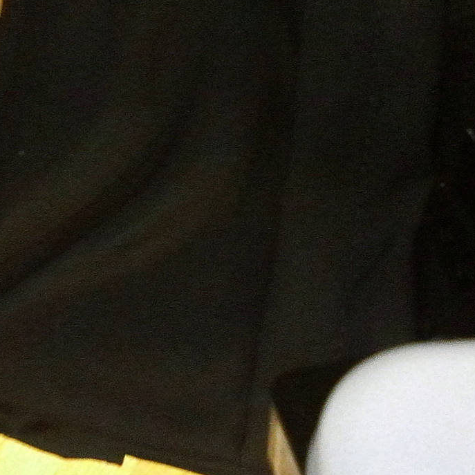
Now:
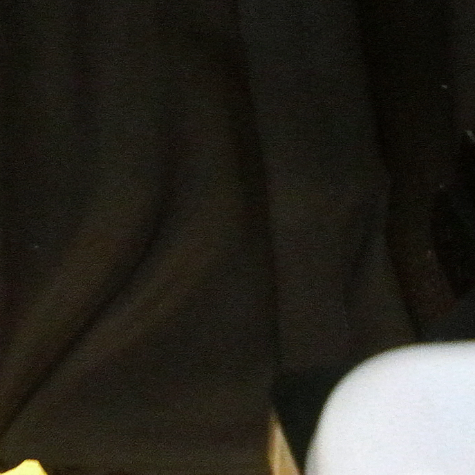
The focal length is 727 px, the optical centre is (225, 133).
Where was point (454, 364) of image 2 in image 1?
on the gripper
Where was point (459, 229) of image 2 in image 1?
on the gripper
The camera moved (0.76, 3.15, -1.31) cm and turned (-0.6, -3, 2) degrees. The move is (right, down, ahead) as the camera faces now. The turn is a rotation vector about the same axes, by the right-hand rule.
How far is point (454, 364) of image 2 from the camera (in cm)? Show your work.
Same point in image 1: it moves with the camera, so can't triangulate
Depth ≈ 7.9 cm
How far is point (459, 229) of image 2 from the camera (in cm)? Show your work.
Same point in image 1: it moves with the camera, so can't triangulate
Depth ≈ 13.9 cm
